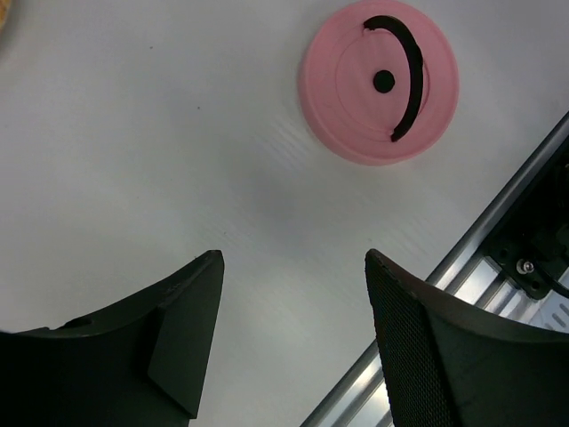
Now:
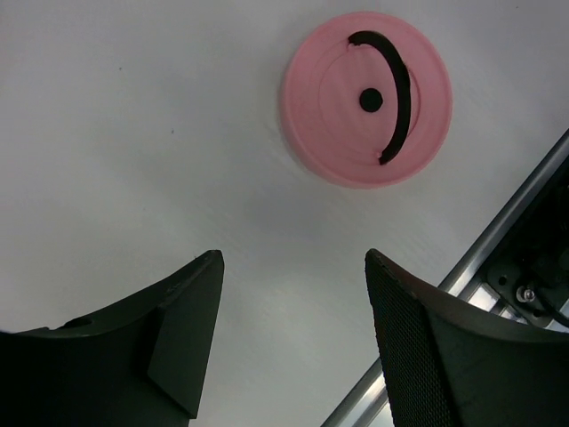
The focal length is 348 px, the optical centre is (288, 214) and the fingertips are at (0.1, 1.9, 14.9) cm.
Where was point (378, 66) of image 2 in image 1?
[391, 50]
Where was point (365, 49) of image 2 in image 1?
[380, 34]
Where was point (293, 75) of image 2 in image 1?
[313, 55]
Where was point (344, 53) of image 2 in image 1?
[359, 38]
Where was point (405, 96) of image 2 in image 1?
[418, 75]
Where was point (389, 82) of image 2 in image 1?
[402, 63]
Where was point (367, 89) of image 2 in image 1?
[380, 71]
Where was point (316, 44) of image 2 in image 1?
[334, 27]
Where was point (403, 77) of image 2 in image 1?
[416, 57]
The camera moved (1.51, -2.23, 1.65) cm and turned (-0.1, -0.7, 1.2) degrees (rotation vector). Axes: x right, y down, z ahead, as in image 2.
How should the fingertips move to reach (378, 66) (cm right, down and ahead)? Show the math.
In image 1: (391, 50)
Lens distortion: small
Corrected for the turn = (391, 50) rotated by (0.1, 0.7, -1.2) degrees = (392, 46)
Disparity in y = 46 - 66 = -20 px
Pixels from centre = 46 - 214 = -168 px
Depth = (focal length · move down - pixels from centre · move ahead) / disparity = (348 · (-2.23) - (-168) · 1.65) / (-20) = (-776.04 - (-277.2)) / (-20) = -498.84 / (-20) = 24.9 cm
Right of the camera = (x - centre x) · depth / focal length = (378 - 288) · 24.9 / 348 = 6.4 cm
Down from the camera = (y - centre y) · depth / focal length = (66 - 214) · 24.9 / 348 = -10.6 cm
Offset = (right, down, depth) - fingertips = (6.4, -10.6, 24.9) - (0.1, 1.9, 14.9) = (6.3, -12.5, 10.0) cm
Is that point where the fingertips would close? no
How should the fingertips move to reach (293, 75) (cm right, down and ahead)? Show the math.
In image 1: (313, 55)
Lens distortion: small
Corrected for the turn = (313, 55) rotated by (0.1, 0.7, -1.2) degrees = (314, 54)
Disparity in x = 314 - 293 = 21 px
Pixels from centre = 314 - 288 = 26 px
Depth = (focal length · move right - pixels from centre · move ahead) / disparity = (348 · 1.51 - 26 · 1.65) / 21 = (525.48 - 42.9) / 21 = 482.58 / 21 = 23.0 cm
Right of the camera = (x - centre x) · depth / focal length = (293 - 288) · 23.0 / 348 = 0.3 cm
Down from the camera = (y - centre y) · depth / focal length = (75 - 214) · 23.0 / 348 = -9.2 cm
Offset = (right, down, depth) - fingertips = (0.3, -9.2, 23.0) - (0.1, 1.9, 14.9) = (0.2, -11.1, 8.1) cm
Is that point where the fingertips would close? no
